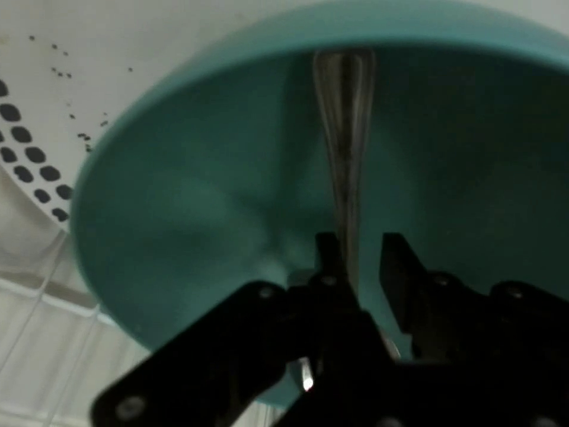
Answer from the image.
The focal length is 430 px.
Depth of the light blue bowl at x=163, y=237 from the viewer (cm)? Just the number.
15.1

Depth of the surface at x=436, y=199 from the viewer (cm)? Just the number.
16.7

Depth of the surface at x=499, y=279 from the viewer (cm)? Just the number.
16.8

Depth of the surface at x=62, y=245 from the viewer (cm)? Just the number.
28.6

